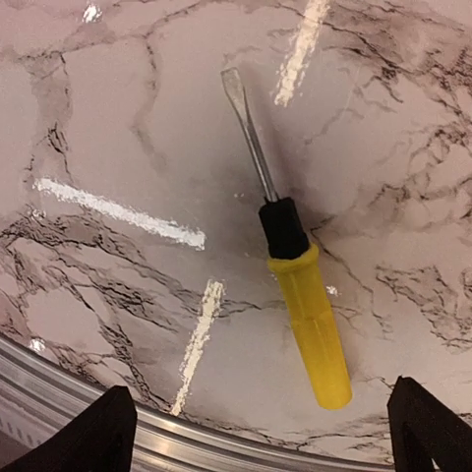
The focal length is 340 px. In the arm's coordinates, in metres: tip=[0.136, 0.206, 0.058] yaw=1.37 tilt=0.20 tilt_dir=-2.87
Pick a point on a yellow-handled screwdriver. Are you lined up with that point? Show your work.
Yellow-handled screwdriver: pixel (295, 286)
Spot straight below the gripper: (271, 320)
Offset right in the image ≈ 0.008 m
Offset up in the image ≈ 0.024 m
Image right, in the arm's axes = (cos(yaw), sin(yaw)) = (cos(1.37), sin(1.37)) = (0.199, 0.980)
Image up, in the arm's axes = (-sin(yaw), cos(yaw)) = (-0.980, 0.199)
Move = offset right × image right + offset up × image up = 0.008 × (0.199, 0.980) + 0.024 × (-0.980, 0.199) = (-0.022, 0.013) m
Goal = tip + move = (0.136, 0.206) + (-0.022, 0.013) = (0.114, 0.219) m
Distance to move = √((-0.022)² + 0.013²) = 0.026 m
Lined up (within 0.02 m)? 0.026 ≥ 0.02, so no
